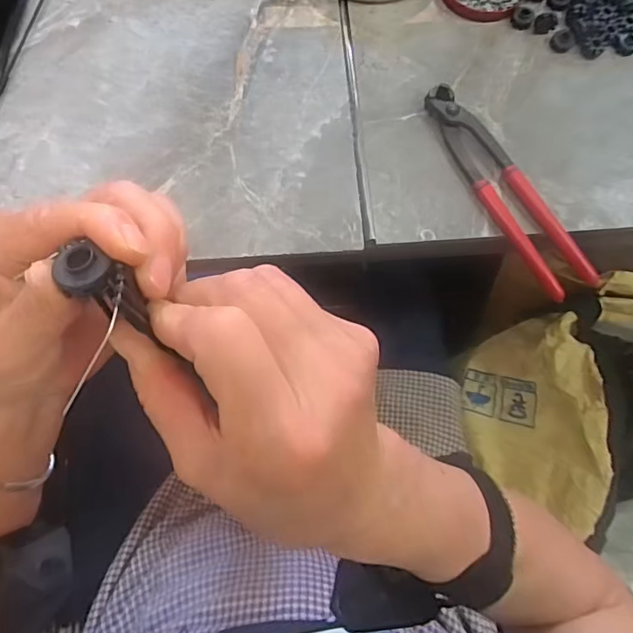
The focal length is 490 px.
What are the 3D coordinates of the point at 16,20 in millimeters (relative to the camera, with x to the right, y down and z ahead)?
(-283, -279, 412)

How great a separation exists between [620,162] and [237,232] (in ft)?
1.069

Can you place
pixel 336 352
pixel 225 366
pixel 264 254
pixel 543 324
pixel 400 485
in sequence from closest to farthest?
pixel 225 366
pixel 336 352
pixel 400 485
pixel 264 254
pixel 543 324

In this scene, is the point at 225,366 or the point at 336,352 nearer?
the point at 225,366

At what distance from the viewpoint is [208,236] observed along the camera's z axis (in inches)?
15.54

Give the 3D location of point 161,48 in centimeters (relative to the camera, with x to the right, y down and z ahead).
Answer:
(-14.4, -25.0, 41.7)

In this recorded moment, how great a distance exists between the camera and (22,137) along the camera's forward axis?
0.400 metres

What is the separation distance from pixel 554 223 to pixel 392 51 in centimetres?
21.0

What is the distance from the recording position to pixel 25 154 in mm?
399

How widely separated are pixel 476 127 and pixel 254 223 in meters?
0.205

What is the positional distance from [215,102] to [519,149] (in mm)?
269

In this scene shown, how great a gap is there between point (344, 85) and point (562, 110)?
192mm

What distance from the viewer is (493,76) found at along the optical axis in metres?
0.426

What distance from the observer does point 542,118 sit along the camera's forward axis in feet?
1.374

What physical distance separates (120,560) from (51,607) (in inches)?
9.32

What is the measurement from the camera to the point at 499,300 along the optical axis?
705 mm

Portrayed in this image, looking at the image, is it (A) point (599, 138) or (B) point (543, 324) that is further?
(B) point (543, 324)

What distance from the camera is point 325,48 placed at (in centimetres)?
42.4

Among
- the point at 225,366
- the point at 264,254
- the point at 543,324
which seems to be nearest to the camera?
the point at 225,366

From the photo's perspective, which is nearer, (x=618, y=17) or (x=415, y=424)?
(x=618, y=17)

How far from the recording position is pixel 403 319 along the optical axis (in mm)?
782

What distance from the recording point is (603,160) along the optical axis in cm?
40.8

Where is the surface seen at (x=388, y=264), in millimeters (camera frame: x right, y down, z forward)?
(118, -92, 818)
